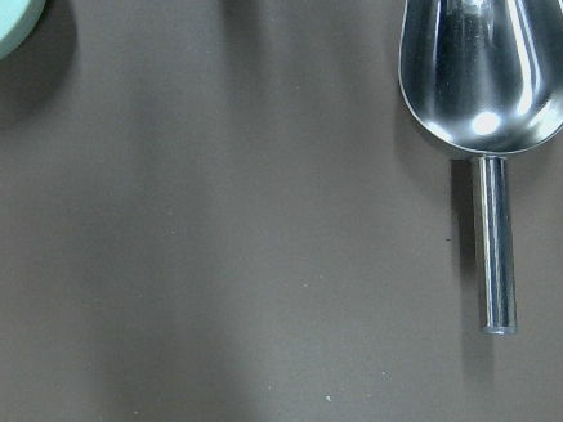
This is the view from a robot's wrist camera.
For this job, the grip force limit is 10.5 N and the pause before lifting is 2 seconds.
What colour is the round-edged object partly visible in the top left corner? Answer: Pale green
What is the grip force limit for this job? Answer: The grip force limit is 10.5 N.
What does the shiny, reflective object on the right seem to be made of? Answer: It seems to be made of polished metal.
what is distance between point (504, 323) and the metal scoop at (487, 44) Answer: 15.6 centimetres
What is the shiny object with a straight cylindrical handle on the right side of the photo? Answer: It is a scoop.
